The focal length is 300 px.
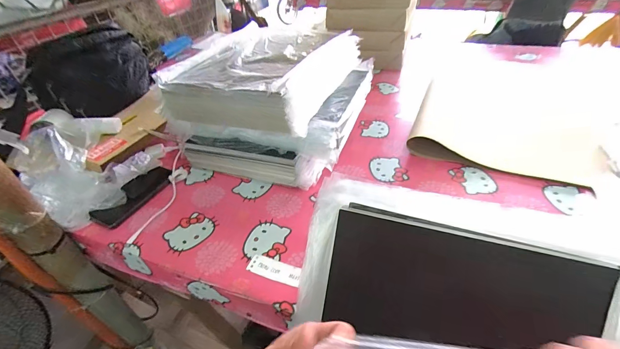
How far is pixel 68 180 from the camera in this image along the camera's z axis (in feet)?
1.82

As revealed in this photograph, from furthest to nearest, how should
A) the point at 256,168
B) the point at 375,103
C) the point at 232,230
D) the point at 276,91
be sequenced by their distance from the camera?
the point at 375,103 → the point at 256,168 → the point at 232,230 → the point at 276,91

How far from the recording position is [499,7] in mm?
1721

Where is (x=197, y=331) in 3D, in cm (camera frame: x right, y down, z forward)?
(-40.4, 56.4, 108.6)

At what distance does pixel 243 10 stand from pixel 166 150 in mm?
1378

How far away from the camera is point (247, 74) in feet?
1.81

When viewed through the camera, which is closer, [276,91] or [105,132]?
[276,91]

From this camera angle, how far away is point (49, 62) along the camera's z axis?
2.045ft

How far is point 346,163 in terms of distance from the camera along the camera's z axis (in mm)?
650

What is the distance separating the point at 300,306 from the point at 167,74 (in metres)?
0.47

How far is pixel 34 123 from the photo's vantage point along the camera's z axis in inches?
24.11

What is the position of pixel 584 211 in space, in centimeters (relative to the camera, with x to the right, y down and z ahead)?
(46.2, 6.2, 50.7)

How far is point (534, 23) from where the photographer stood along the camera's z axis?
1.40 m

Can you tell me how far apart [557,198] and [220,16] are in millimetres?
1618

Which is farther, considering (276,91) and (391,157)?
(391,157)

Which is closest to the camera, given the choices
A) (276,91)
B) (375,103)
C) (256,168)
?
(276,91)

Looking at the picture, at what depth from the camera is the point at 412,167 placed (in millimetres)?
624

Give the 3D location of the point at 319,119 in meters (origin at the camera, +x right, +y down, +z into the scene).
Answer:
(0.018, -0.099, 0.541)

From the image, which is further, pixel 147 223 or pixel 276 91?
pixel 147 223

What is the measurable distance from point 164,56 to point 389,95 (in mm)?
894

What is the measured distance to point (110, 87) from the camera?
72.0cm

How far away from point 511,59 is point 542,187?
682 millimetres

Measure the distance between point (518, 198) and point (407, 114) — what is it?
34.0cm
